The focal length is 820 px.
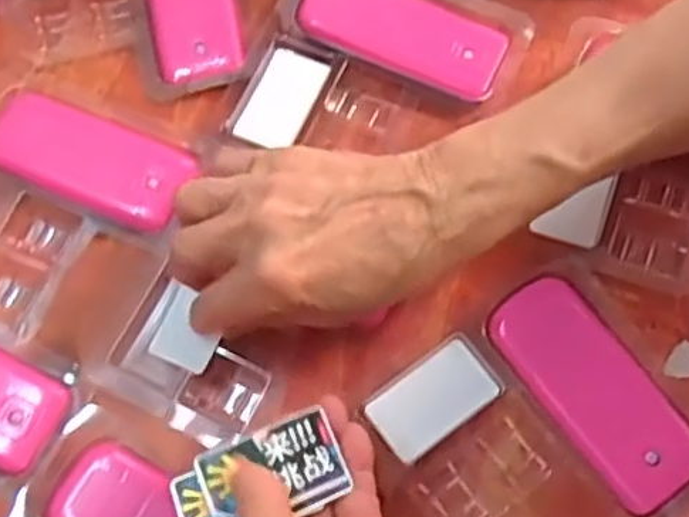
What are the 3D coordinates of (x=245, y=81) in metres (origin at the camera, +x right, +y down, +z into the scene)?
(-0.049, -0.089, 0.419)

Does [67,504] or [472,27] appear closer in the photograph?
[67,504]

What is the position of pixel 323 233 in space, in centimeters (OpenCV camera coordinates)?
(-0.8, -0.9, 30.8)

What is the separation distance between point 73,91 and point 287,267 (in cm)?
20.0

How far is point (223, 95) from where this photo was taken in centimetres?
41.9

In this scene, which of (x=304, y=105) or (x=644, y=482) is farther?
(x=304, y=105)

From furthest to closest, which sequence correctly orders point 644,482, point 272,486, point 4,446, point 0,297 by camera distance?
1. point 0,297
2. point 4,446
3. point 644,482
4. point 272,486

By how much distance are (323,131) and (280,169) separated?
0.337 ft

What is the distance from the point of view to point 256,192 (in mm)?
316

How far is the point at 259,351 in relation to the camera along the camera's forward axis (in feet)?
1.224

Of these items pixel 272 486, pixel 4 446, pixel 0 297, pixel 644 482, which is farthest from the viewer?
pixel 0 297

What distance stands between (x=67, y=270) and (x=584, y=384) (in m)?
0.245

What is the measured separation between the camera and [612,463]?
33.5cm

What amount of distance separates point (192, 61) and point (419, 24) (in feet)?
0.387

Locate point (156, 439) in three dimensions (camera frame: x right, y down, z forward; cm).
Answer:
(-8.1, 7.9, 35.6)

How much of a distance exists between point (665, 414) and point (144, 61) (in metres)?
0.309

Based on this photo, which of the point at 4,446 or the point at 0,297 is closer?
the point at 4,446

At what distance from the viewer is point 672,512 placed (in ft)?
1.055

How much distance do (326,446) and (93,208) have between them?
18.1cm

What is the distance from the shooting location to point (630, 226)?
37.4cm

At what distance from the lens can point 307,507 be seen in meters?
0.299

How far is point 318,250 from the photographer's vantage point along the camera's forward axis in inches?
12.07

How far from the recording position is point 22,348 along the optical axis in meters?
0.380
